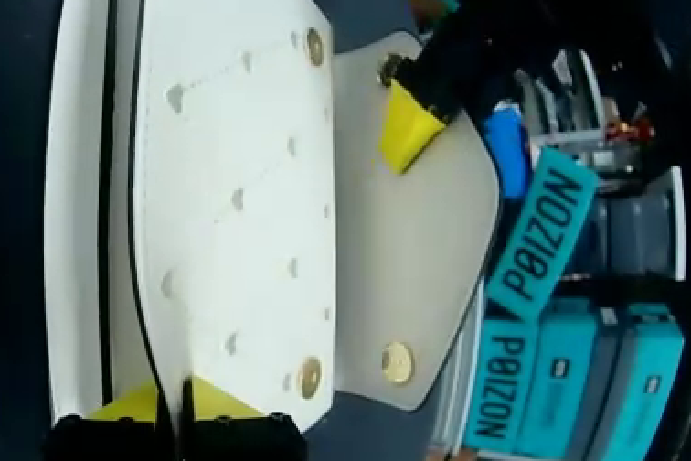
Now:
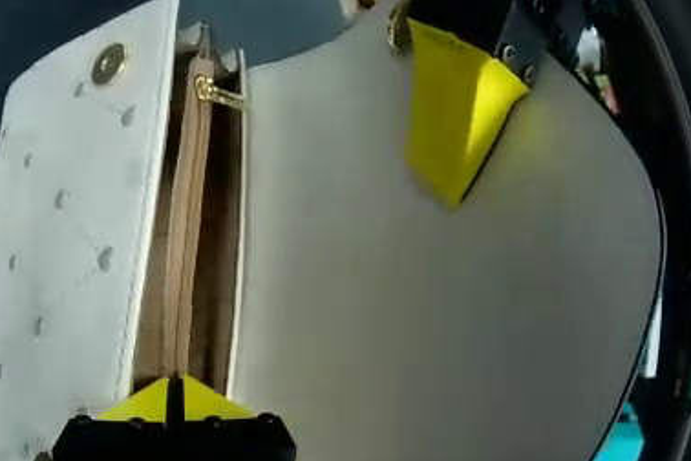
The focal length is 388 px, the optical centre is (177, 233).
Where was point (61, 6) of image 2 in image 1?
out of view
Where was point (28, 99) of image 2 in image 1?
hidden
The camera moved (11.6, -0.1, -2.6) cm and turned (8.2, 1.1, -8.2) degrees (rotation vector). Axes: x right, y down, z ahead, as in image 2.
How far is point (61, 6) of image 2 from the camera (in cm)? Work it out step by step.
Match in image 1: out of view, so can't triangulate
Estimated depth: about 22.9 cm
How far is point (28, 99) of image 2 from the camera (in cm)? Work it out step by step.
Match in image 1: hidden, so can't triangulate
Estimated depth: about 18.5 cm
